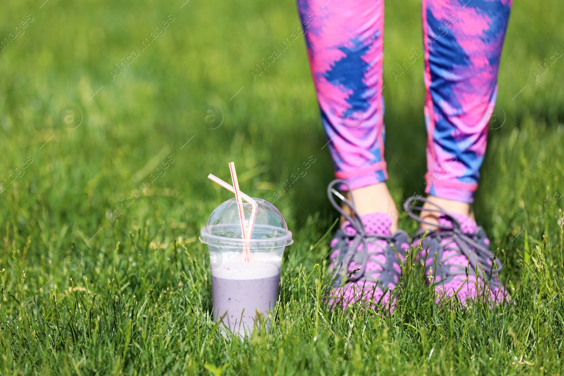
In terms of depth, which comes first from the camera: the surface at (x=233, y=251) or the rolled leggings cuff at (x=363, y=176)?
1: the rolled leggings cuff at (x=363, y=176) 2: the surface at (x=233, y=251)
Answer:
2
Report the depth value at the gray and pink sneaker at (x=364, y=256).
1: 1.540 m 2: 0.973 m
Answer:
2
Range to the drinking straw at (x=240, y=209)?
1: 0.421 m 2: 0.839 m
Answer:
2
please estimate depth for the domed plastic lid at (x=231, y=226)
1: 0.161 m 2: 0.494 m 3: 0.867 m 4: 0.282 m
Answer:
3
